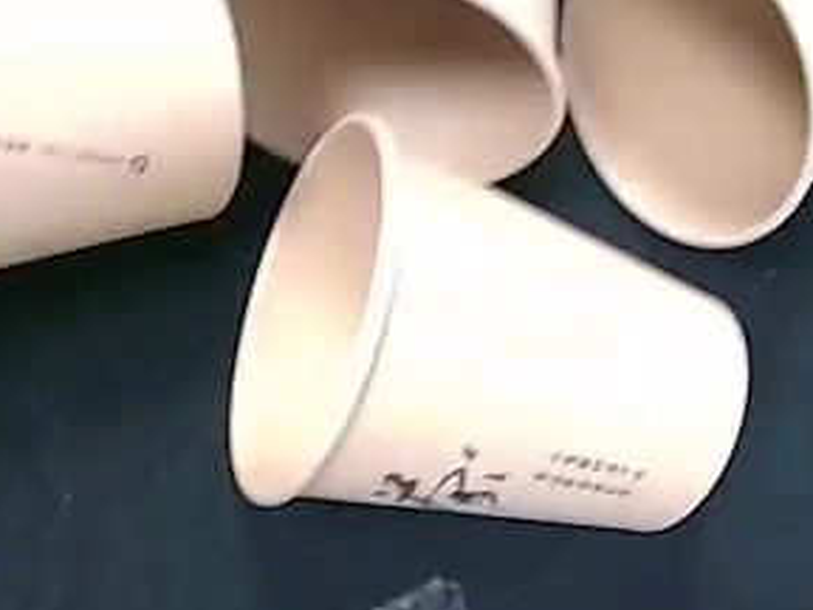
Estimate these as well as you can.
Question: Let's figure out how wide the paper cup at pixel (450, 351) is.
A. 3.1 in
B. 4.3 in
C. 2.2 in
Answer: C

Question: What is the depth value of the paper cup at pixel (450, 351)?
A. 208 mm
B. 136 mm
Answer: A

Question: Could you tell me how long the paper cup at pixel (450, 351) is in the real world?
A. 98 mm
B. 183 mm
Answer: A

